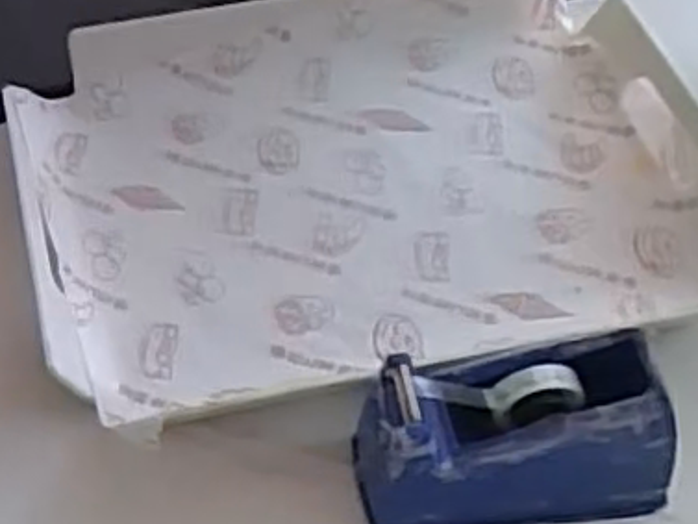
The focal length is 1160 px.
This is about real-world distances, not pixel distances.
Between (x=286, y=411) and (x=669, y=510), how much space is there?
185 mm

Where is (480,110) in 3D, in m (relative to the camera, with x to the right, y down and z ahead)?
(0.077, -0.093, 0.722)

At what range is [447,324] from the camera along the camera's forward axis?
2.051 feet

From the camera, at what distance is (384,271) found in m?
0.640

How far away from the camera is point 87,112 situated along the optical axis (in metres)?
0.689

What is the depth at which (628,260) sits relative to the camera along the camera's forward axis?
65.6 cm

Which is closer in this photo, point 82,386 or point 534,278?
point 82,386

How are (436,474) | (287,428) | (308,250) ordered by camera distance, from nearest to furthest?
(436,474) → (287,428) → (308,250)

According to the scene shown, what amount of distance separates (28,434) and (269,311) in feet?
0.468

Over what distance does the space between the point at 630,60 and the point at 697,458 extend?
26.6 centimetres

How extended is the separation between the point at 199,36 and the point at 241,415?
0.819 feet

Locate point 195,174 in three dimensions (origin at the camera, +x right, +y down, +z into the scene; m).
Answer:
(-0.091, -0.051, 0.671)

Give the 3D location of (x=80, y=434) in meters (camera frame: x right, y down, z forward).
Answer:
(-0.133, 0.085, 0.560)

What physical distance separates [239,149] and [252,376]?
0.156 meters

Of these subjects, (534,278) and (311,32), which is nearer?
(534,278)

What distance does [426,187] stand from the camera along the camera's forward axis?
67.9cm

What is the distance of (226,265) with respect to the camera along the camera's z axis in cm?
63.3

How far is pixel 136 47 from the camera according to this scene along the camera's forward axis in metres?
0.690

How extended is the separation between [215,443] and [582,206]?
0.256m

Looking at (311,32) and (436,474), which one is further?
(311,32)

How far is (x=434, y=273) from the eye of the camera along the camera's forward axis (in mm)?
645

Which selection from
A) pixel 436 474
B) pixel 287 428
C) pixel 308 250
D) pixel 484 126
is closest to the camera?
pixel 436 474

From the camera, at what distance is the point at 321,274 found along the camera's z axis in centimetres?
63.4
